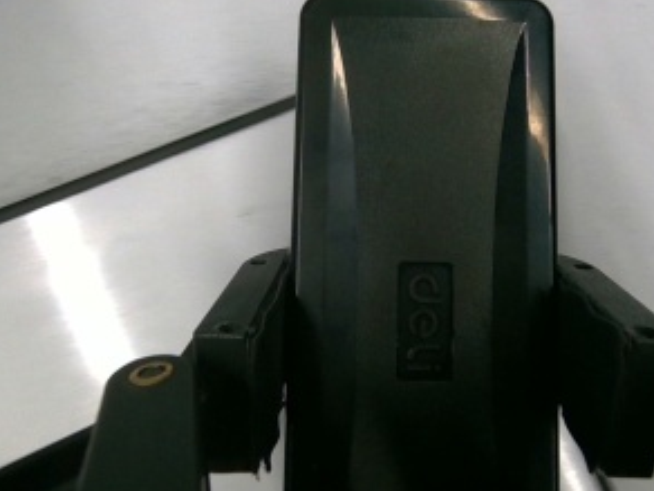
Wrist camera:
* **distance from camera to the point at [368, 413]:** 7.3 cm.
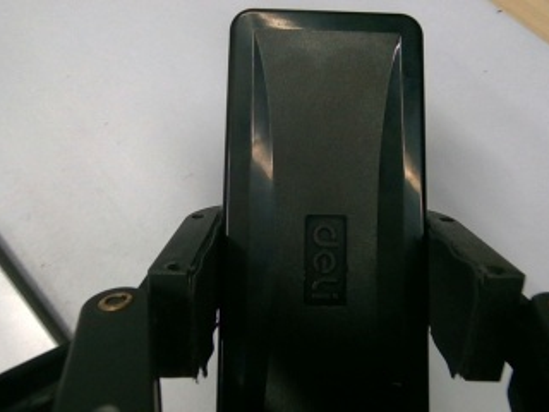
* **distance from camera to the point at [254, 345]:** 7.3 cm.
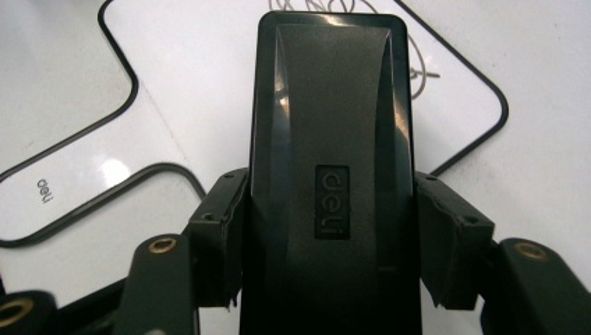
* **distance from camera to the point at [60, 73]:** 17.5 cm.
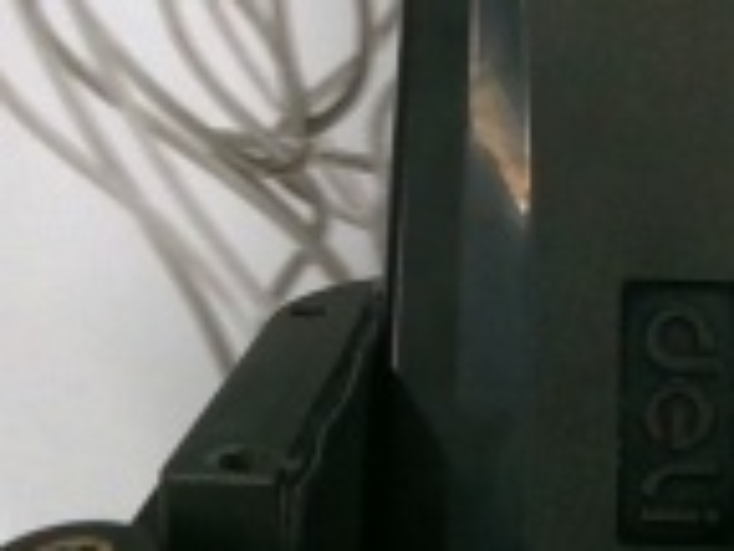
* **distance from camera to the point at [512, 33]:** 8.3 cm.
